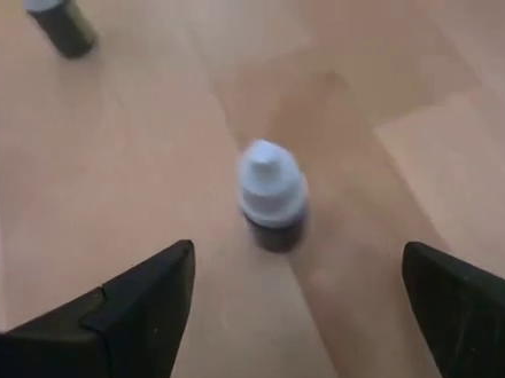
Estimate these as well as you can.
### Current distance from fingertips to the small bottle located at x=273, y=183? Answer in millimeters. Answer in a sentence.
Measured from the fingertips, the small bottle located at x=273, y=183 is 36 millimeters away.

